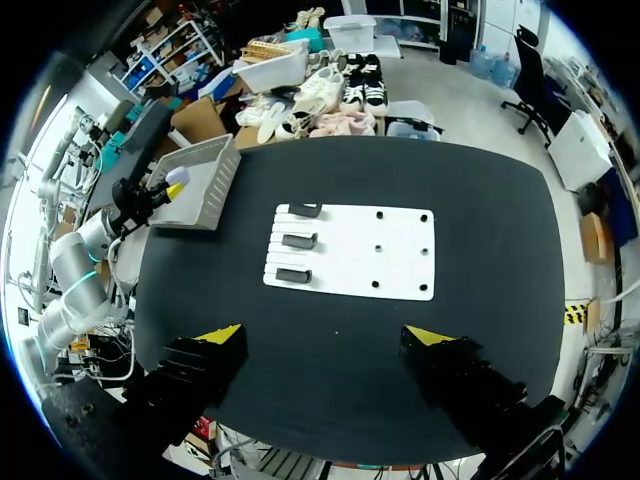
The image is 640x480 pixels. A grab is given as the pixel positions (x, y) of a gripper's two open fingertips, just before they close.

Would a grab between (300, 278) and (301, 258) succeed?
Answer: No

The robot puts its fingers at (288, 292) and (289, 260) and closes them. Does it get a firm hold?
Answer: Yes

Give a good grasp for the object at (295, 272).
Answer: [[295, 288], [299, 265]]

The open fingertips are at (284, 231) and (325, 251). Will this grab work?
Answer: Yes

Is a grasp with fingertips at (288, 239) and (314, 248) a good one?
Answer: No

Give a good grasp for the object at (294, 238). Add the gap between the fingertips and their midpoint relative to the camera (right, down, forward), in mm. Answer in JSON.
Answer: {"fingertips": [[302, 255], [304, 232]], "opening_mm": 41, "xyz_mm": [-37, -13, 372]}

